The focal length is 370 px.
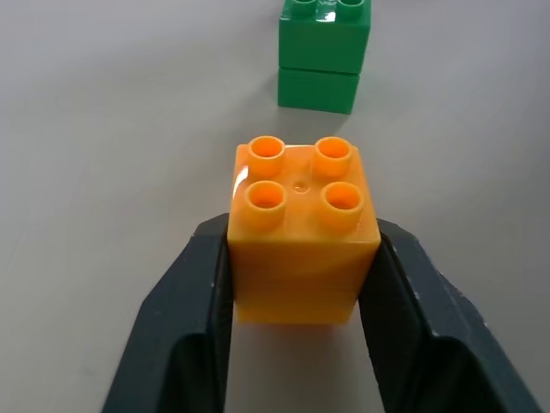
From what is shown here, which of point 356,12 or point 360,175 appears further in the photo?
point 356,12

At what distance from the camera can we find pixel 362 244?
0.245ft

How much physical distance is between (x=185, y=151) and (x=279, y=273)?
8.5cm

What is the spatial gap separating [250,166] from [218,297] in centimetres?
3.6

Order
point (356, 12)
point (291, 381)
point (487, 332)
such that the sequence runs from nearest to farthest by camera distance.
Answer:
point (487, 332) < point (291, 381) < point (356, 12)

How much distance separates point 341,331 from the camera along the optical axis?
0.299 feet

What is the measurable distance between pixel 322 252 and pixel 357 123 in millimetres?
92

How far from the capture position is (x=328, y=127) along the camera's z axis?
0.154 m

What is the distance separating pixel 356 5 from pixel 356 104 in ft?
0.140

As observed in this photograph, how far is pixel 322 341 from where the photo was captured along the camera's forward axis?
0.090m

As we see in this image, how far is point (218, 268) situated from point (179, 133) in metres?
0.100

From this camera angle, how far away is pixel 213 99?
0.166 metres

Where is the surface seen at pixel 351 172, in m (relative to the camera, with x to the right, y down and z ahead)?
(0.018, -0.008, 0.087)

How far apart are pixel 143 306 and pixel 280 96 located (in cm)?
11.9

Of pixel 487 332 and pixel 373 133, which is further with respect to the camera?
pixel 373 133

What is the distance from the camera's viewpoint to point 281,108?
0.530ft

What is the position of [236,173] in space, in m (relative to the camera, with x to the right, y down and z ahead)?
(-0.010, -0.008, 0.090)

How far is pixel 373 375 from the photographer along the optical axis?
0.082 m

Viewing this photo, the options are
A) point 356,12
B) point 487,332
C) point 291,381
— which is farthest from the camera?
point 356,12

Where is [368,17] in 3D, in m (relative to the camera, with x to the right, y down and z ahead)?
(0.033, -0.068, 0.129)

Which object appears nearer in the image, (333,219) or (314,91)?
(333,219)

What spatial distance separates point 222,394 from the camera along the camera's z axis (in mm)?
69

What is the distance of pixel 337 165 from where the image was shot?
0.084 metres
